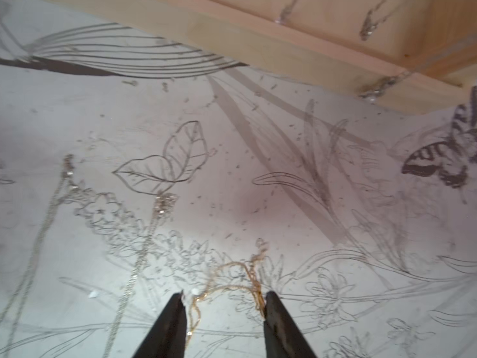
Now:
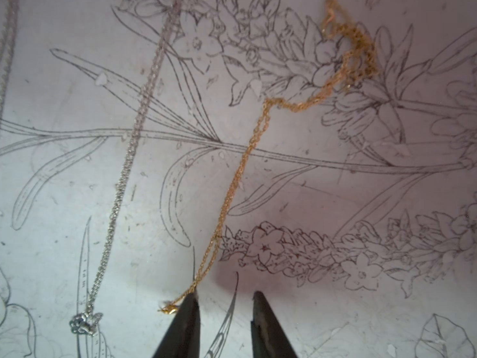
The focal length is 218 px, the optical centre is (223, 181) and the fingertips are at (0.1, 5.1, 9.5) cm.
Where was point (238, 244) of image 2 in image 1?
out of view
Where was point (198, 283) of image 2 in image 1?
out of view
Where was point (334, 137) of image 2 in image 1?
[244, 318]
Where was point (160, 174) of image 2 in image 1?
[131, 350]
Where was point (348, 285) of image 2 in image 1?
out of view
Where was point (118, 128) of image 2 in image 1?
[103, 323]
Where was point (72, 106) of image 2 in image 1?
[71, 312]
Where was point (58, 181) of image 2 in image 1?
out of view
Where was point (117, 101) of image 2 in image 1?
[103, 306]
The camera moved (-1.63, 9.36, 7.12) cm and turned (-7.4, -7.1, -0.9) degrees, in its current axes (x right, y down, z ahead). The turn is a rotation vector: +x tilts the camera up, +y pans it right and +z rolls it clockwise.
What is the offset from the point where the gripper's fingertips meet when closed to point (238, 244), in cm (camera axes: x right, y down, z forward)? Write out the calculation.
In image 1: out of view, so can't triangulate
Depth ~ 11.1 cm
Right of the camera ~ 0.7 cm
Down from the camera ~ 3.0 cm
Offset = (right, down, depth) - fingertips = (0.7, 3.0, 11.1) - (0.1, 5.1, 9.5) = (0.6, -2.1, 1.6) cm
Between the fingers? no
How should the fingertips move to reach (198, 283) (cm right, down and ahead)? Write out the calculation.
In image 1: out of view, so can't triangulate
Depth ~ 11.4 cm
Right of the camera ~ -1.3 cm
Down from the camera ~ 4.9 cm
Offset = (right, down, depth) - fingertips = (-1.3, 4.9, 11.4) - (0.1, 5.1, 9.5) = (-1.4, -0.2, 1.9) cm
Between the fingers? no
